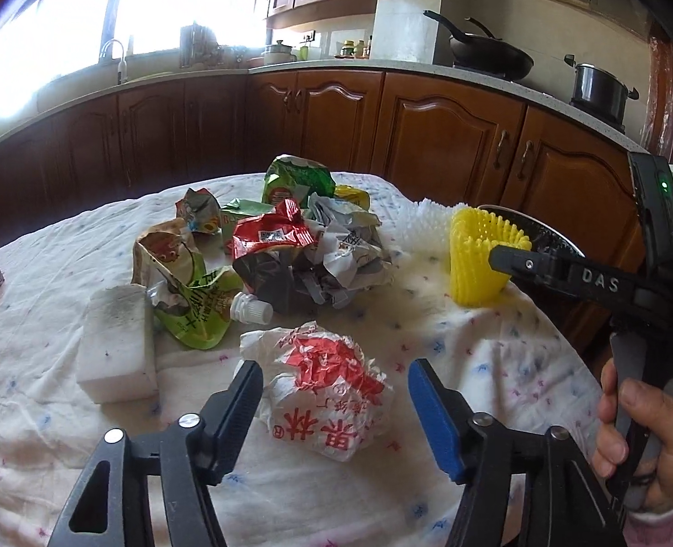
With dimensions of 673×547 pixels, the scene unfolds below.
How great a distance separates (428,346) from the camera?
23.4cm

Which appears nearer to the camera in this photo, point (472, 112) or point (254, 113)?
point (472, 112)

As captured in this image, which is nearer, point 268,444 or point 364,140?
point 268,444

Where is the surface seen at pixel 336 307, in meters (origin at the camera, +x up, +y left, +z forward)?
(-0.030, 0.000, 0.250)

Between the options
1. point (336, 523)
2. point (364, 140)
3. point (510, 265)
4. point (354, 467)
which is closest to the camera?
point (336, 523)

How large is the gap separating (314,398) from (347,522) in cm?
8.8

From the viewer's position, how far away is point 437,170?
2.709ft

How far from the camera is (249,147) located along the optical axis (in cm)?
152.7

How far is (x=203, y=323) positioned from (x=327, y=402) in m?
0.13

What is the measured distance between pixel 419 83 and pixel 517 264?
82.2 cm

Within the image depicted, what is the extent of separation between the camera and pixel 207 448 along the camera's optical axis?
0.208 ft

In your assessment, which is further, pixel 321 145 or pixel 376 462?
pixel 321 145

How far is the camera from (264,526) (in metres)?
0.11

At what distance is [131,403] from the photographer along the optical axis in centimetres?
15.7

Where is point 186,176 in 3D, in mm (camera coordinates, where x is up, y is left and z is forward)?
(563, 842, 1380)

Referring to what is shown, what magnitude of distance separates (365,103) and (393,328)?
0.94 metres

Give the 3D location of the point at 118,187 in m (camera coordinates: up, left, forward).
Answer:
(0.475, 1.135, 1.111)

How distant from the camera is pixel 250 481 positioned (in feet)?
0.45

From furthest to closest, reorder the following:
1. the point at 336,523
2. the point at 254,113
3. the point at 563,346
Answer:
the point at 254,113 → the point at 563,346 → the point at 336,523

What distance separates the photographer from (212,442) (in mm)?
65

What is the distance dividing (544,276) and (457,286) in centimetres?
12.8

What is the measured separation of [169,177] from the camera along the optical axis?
1.31 m

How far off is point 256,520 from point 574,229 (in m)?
0.90
